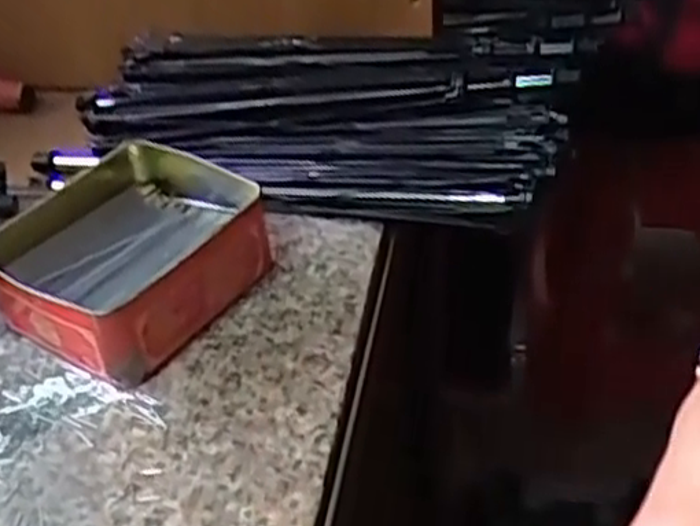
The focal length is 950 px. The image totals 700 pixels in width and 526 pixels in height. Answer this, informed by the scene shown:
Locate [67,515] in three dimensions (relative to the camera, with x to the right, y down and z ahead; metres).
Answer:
(-0.119, 0.106, 0.394)

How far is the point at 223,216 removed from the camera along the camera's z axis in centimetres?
50.6

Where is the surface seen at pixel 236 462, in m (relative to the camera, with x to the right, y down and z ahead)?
(-0.049, 0.087, 0.411)

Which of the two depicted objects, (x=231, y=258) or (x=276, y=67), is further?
(x=276, y=67)

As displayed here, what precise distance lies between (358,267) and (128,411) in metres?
0.145

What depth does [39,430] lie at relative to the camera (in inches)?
16.99

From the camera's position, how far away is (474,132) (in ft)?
1.786

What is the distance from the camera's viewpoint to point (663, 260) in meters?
1.341

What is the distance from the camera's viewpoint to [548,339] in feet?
4.701

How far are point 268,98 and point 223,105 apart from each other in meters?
0.027

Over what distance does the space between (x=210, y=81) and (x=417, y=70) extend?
0.131 m

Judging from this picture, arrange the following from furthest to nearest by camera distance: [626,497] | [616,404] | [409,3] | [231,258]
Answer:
[616,404]
[626,497]
[409,3]
[231,258]

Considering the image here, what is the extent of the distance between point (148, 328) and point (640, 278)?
3.377 ft

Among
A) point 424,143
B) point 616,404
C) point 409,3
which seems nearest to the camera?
point 424,143

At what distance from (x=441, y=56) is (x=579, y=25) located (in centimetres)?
12.1

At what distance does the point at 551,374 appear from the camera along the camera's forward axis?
151.2 cm

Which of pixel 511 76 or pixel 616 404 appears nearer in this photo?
pixel 511 76

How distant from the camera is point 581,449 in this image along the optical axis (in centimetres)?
166.5

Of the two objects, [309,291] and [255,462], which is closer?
[255,462]

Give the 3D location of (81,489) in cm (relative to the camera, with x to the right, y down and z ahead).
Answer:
(-11.6, 9.8, 40.5)

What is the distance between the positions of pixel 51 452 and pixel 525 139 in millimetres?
294

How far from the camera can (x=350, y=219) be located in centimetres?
53.5

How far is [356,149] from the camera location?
0.547 meters
